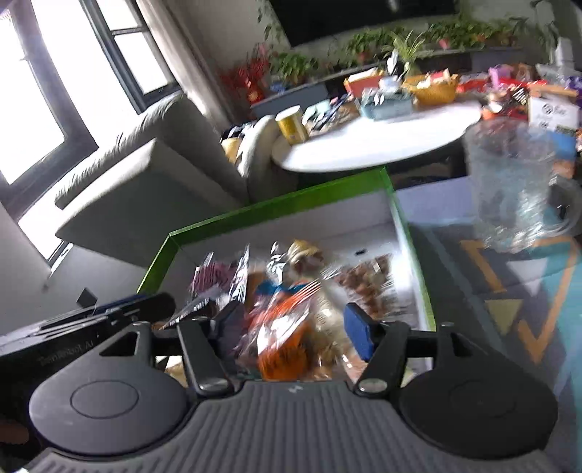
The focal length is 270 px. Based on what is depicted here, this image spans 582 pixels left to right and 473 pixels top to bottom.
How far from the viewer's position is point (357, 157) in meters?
0.637

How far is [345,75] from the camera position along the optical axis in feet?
6.094

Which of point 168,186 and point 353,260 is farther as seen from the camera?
point 168,186

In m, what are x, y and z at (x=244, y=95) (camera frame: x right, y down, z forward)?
(-0.446, -1.323, 2.153)

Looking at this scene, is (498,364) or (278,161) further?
(278,161)

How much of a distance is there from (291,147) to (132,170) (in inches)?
21.43

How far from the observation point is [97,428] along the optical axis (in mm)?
33

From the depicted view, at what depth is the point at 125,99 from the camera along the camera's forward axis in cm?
141.1

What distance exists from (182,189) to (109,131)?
1.320 meters

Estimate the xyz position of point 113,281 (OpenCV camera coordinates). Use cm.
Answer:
(-86.4, 18.6, 108.3)

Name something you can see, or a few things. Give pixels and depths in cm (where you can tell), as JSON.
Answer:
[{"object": "orange-and-clear wrapper", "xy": [280, 335]}, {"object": "desk", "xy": [509, 291], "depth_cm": 16.7}]

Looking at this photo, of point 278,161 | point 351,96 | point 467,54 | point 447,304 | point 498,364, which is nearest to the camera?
point 498,364

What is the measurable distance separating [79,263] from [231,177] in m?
0.850

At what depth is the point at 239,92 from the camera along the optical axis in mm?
2136

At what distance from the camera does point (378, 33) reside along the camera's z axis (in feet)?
5.333

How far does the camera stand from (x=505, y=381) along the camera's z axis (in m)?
0.046

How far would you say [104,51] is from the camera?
3.794ft

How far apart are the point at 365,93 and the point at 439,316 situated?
82.0 cm
